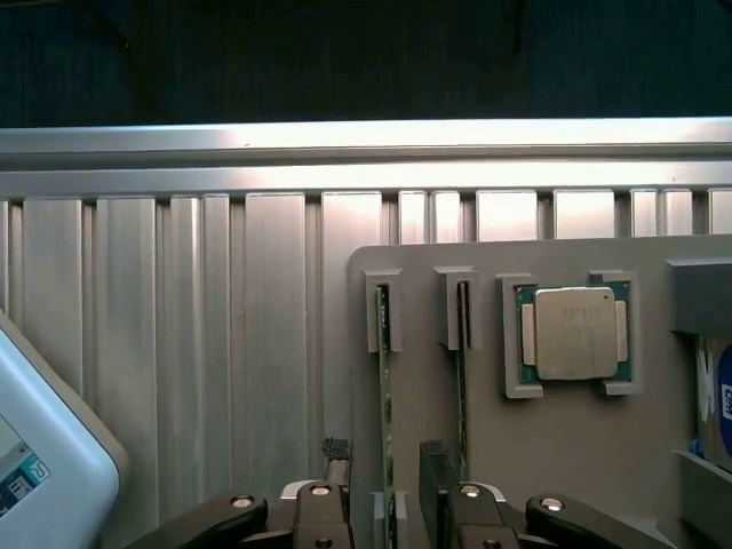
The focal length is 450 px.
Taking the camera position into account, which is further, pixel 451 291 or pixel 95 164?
pixel 95 164

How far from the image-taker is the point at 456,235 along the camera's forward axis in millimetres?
233

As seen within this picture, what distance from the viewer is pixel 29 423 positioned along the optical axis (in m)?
0.197

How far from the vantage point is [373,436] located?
0.228 metres

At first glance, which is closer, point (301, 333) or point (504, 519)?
point (504, 519)

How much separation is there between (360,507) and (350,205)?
155mm

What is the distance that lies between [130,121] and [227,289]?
42.65 inches

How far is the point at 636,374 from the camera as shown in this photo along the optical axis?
0.692 feet

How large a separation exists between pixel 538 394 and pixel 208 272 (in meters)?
0.176

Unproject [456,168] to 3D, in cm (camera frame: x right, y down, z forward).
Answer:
(4.8, -5.8, 23.5)

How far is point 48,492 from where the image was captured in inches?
7.80

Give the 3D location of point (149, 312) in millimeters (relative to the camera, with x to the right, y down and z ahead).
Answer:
(-115, 17, 238)

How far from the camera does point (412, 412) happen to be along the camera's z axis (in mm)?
225

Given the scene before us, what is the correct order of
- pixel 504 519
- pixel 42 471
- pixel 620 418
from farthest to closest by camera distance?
1. pixel 620 418
2. pixel 42 471
3. pixel 504 519

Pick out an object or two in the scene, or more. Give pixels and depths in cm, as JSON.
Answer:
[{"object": "processor chip", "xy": [571, 332], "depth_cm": 20.9}]

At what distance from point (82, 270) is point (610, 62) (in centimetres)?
127.0

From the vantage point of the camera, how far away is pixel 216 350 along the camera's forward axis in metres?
0.237

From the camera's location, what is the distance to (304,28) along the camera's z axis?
111.1cm
